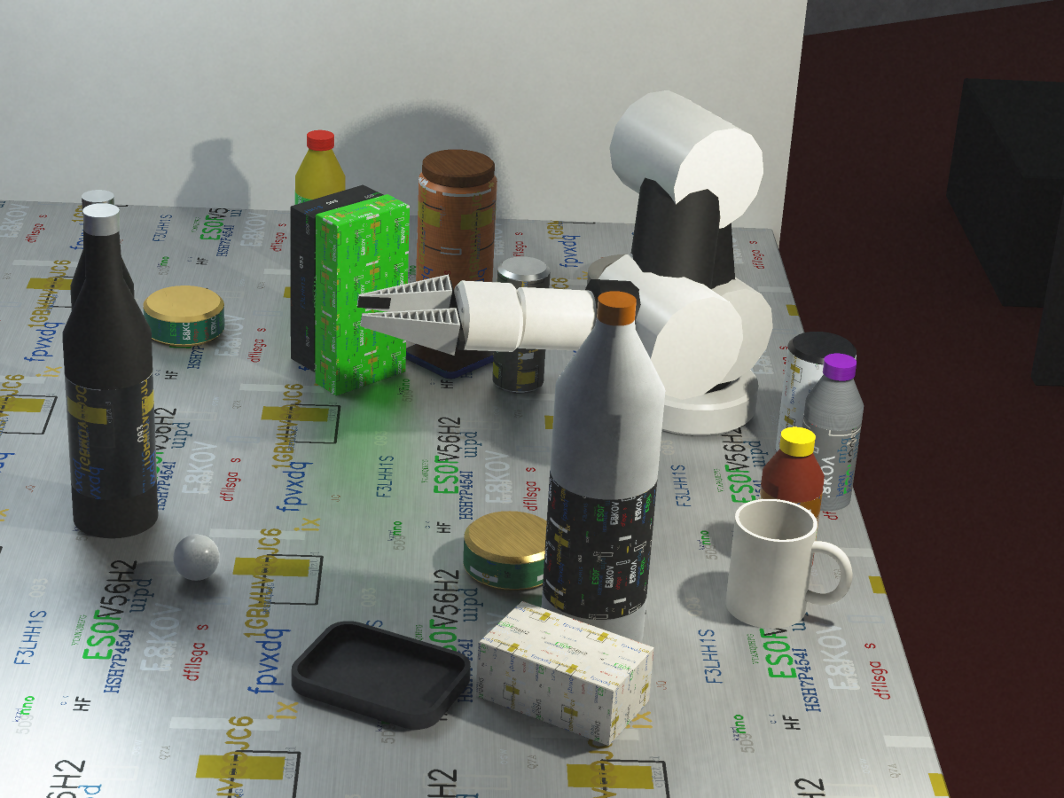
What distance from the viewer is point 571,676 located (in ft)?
5.417

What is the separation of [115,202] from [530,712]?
3.644 ft

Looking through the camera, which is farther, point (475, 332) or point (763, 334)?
point (763, 334)

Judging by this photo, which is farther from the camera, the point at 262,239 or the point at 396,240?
the point at 262,239

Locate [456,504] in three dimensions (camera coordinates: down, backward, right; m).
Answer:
(0.098, -1.975, -0.071)

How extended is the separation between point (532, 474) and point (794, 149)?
3030mm

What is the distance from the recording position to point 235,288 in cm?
236.2

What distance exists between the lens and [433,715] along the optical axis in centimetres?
166.8

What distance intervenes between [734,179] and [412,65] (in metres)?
0.615

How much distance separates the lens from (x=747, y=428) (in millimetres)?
2134

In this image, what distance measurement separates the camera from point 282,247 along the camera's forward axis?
246.6 centimetres

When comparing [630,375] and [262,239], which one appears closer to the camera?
[630,375]

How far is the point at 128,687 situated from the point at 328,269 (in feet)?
1.804

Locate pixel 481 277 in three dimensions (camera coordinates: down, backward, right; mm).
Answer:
(-135, -2357, -57)

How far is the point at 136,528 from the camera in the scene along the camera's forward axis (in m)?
1.897

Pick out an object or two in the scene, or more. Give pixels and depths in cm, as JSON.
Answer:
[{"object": "bottle", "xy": [835, 427], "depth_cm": 195.6}, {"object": "can", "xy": [505, 550], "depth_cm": 184.2}]

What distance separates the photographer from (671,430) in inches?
83.17

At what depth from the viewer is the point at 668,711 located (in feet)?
5.595
